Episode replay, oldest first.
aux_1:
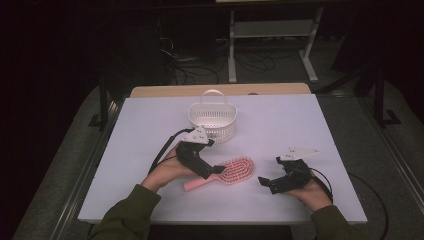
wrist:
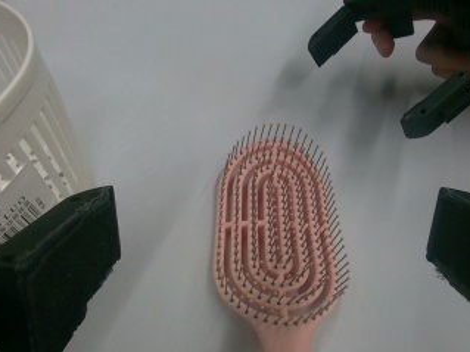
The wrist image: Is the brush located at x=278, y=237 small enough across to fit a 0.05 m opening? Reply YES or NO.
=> NO.
